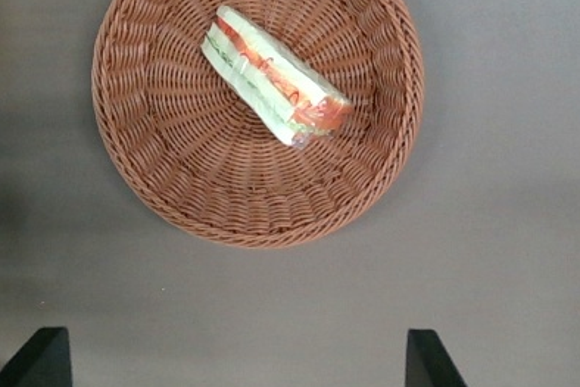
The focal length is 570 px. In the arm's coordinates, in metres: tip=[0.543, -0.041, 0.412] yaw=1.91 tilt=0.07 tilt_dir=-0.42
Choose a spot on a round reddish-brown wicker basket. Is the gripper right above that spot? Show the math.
Round reddish-brown wicker basket: at (190, 147)
Going straight down, the gripper lands at: (283, 145)
Gap right in the image ≈ -0.096 m
Gap up in the image ≈ -0.026 m
Image right, in the arm's axes = (cos(yaw), sin(yaw)) = (cos(1.91), sin(1.91)) = (-0.333, 0.943)
Image up, in the arm's axes = (-sin(yaw), cos(yaw)) = (-0.943, -0.333)
Move = gap right × image right + gap up × image up = -0.096 × (-0.333, 0.943) + (-0.026) × (-0.943, -0.333) = (0.056, -0.082) m
Target = tip + move = (0.543, -0.041) + (0.056, -0.082) = (0.599, -0.123) m
Distance to move = √(0.056² + (-0.082)²) = 0.099 m
Lined up (within 0.02 m)? 0.099 ≥ 0.02, so no
